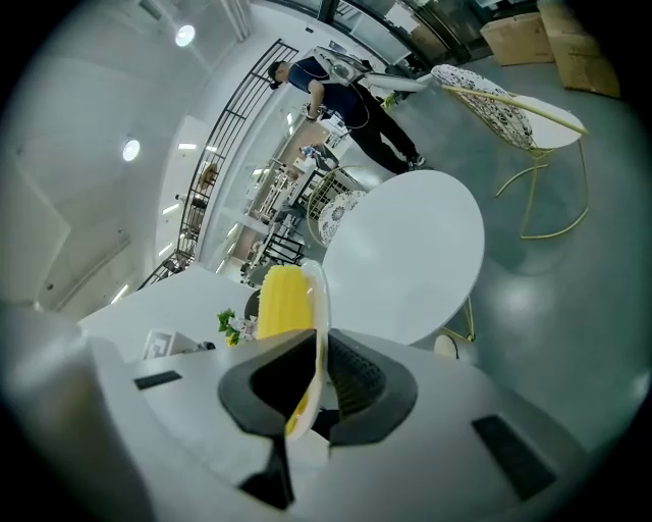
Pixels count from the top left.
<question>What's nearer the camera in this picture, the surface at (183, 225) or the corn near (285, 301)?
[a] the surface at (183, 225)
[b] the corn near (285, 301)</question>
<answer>b</answer>
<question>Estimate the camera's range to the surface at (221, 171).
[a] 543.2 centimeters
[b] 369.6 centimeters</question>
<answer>b</answer>
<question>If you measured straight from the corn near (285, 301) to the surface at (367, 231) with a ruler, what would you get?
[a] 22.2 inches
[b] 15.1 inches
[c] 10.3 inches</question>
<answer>b</answer>
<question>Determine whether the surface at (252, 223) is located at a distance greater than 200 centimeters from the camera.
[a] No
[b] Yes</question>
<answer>b</answer>
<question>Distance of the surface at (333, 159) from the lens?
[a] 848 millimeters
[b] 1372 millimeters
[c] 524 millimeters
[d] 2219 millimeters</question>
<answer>d</answer>
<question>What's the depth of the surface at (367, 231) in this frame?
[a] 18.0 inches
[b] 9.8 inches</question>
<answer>a</answer>
